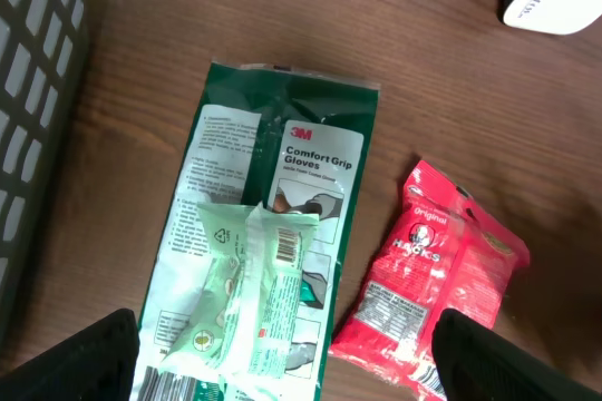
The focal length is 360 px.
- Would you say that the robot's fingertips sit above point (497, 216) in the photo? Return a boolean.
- false
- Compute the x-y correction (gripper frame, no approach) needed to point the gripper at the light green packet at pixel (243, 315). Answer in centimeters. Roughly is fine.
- left: 2cm, down: 9cm
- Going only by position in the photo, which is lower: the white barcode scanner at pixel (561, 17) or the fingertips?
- the fingertips
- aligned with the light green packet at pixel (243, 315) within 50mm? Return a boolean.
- false
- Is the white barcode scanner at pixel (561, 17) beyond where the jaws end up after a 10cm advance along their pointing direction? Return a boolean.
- true
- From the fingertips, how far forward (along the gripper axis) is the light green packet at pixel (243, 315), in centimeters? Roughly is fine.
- 9cm
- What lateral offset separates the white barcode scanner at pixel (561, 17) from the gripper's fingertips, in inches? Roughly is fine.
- right: 10in
